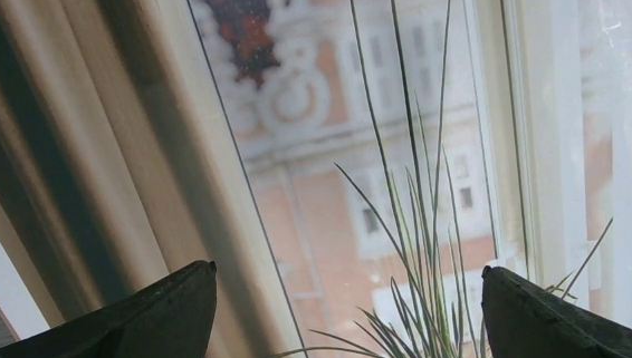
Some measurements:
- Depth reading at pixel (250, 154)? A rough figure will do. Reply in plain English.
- From the look of it, pixel (250, 154) is 20 cm from the camera.
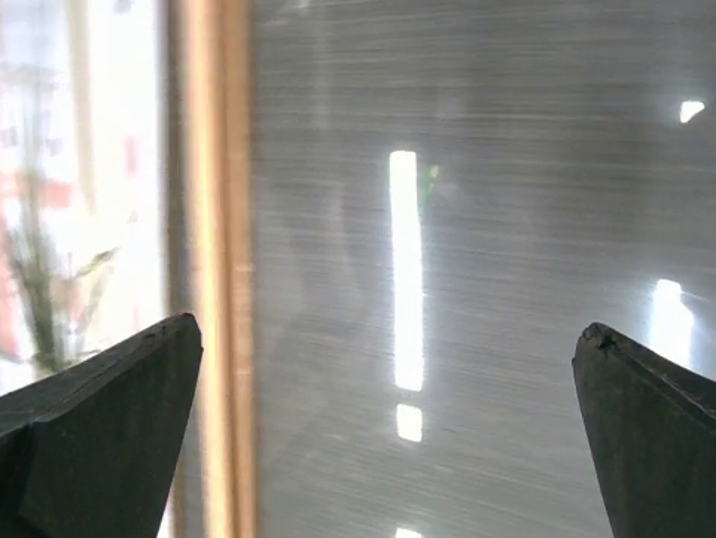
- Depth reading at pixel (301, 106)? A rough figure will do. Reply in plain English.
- From the look of it, pixel (301, 106) is 28 cm from the camera.
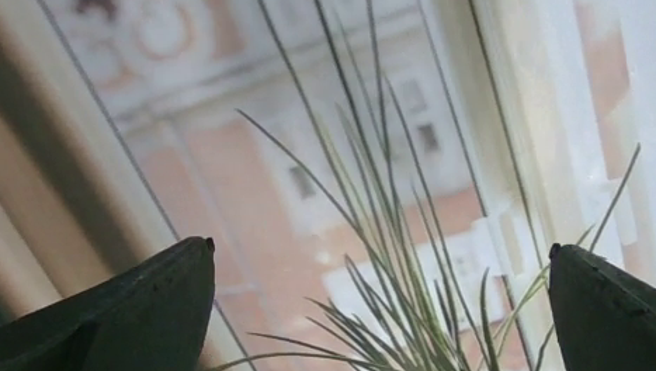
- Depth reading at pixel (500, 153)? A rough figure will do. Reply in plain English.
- From the look of it, pixel (500, 153) is 19 cm from the camera.
